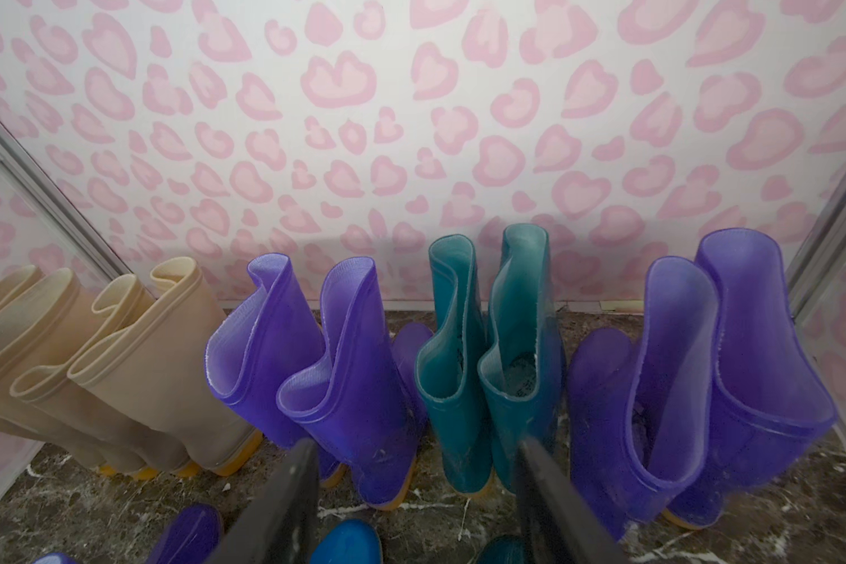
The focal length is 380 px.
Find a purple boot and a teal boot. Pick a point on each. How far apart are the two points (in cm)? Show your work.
Purple boot: at (265, 344), depth ≈ 34.8 cm
Teal boot: at (448, 372), depth ≈ 30.0 cm
Offset across the image ≈ 16.5 cm
Depth offset = 34.8 − 30.0 = 4.8 cm
Straight-line distance = √(offset across the image² + depth offset²) = √(16.5² + 4.8²) = 17.2 cm
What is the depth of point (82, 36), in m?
0.501
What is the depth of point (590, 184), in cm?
50.9
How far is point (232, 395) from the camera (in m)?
0.296
